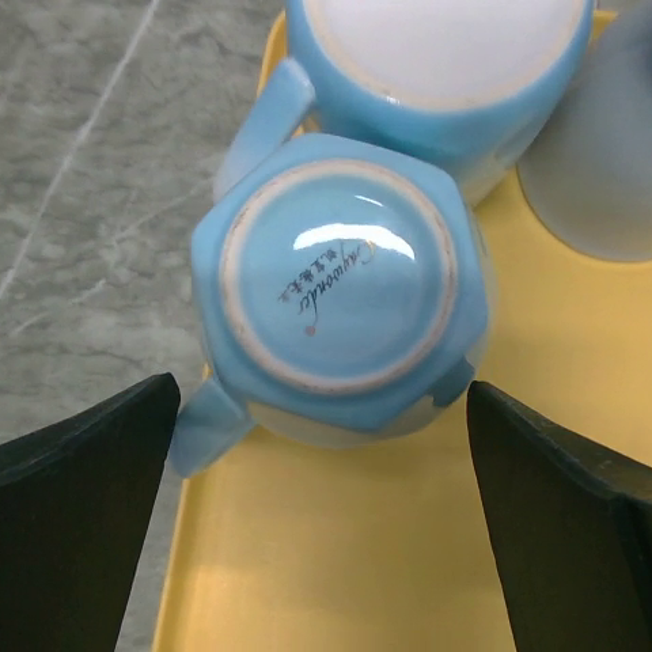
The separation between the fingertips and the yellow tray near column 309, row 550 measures four inches.
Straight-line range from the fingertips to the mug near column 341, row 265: two inches.
